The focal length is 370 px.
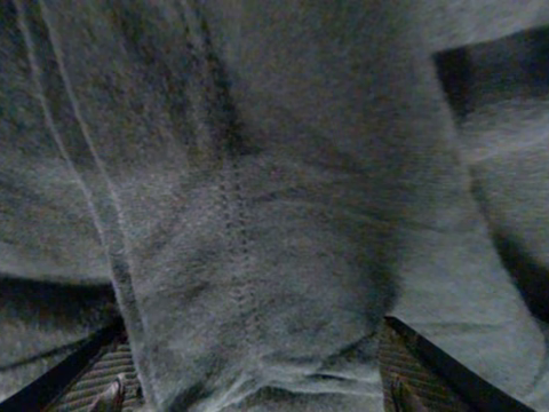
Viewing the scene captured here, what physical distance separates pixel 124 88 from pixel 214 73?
0.017m

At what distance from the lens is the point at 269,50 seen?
6.8cm

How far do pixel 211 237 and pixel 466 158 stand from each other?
0.209 feet

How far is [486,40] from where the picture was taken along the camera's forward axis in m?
0.083

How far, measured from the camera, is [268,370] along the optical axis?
0.309 ft

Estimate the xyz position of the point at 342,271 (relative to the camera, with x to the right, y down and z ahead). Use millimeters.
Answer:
(17, 16, 91)

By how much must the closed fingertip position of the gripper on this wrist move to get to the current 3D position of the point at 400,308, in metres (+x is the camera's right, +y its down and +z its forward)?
(0.037, -0.007, 0.003)

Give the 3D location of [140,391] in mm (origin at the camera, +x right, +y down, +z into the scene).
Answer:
(-32, 45, 88)

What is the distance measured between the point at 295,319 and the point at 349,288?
0.051 ft

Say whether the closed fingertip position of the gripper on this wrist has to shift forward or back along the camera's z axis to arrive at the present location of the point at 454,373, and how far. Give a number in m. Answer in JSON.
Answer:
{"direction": "back", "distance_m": 0.029}

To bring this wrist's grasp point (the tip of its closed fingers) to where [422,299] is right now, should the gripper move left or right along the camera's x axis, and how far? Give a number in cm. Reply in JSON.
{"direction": "right", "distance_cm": 4.2}

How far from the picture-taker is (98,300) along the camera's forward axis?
8.1 cm

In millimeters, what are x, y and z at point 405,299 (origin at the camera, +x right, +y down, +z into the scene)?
(33, 24, 96)

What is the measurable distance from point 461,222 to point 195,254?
2.39 inches

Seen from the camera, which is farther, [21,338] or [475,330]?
[475,330]

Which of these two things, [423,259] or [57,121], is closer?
[57,121]

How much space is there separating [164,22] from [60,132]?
0.028 m

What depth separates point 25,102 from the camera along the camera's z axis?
63mm

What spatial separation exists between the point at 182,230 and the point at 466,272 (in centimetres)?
6.8

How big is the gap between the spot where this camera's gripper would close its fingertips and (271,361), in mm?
7

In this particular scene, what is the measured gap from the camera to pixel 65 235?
0.075 m

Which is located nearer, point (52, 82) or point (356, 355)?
point (52, 82)

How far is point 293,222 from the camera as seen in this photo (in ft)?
0.276

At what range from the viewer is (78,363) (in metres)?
0.069

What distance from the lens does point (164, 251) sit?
7.8cm
